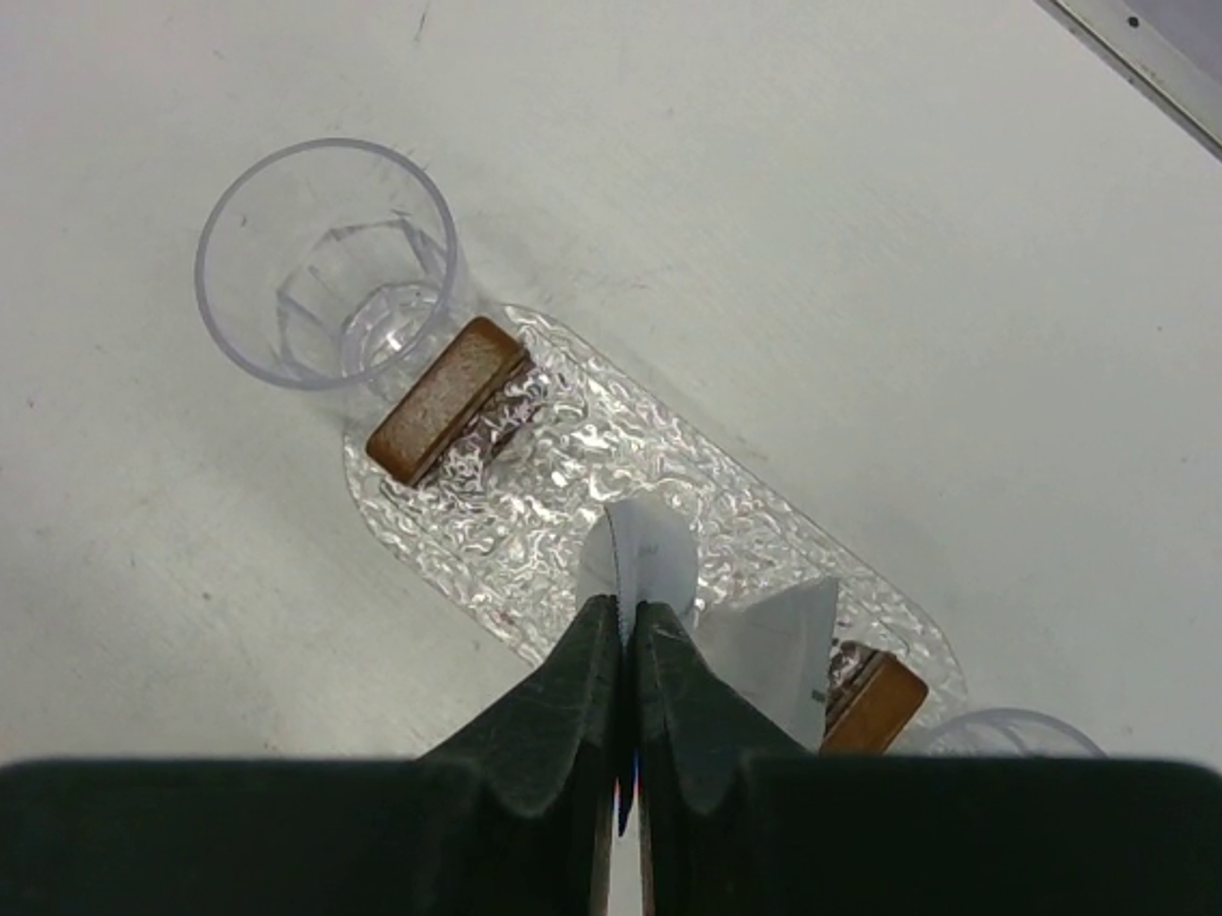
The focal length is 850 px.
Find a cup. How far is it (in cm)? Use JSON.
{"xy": [332, 279], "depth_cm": 32.7}
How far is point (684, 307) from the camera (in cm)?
35.8
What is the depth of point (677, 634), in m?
0.123
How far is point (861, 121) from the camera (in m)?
0.365
